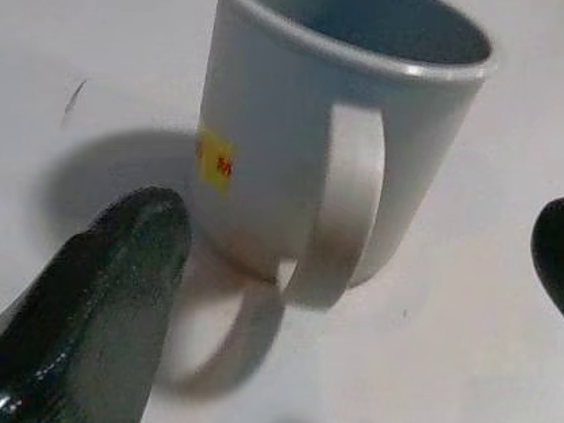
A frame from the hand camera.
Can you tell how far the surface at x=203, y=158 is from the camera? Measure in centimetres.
15.5
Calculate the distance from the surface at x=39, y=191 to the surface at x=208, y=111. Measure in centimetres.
5.9
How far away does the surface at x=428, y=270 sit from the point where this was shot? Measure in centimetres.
18.1
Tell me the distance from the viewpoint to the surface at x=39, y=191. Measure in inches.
6.6
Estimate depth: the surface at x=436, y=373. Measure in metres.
0.152
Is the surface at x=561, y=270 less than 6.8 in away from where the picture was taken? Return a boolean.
true
